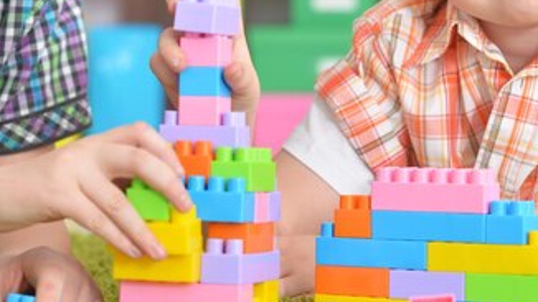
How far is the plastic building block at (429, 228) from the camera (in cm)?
99.2
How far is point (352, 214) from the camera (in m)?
1.024
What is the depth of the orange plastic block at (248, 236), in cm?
93.6
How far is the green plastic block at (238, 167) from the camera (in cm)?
93.5
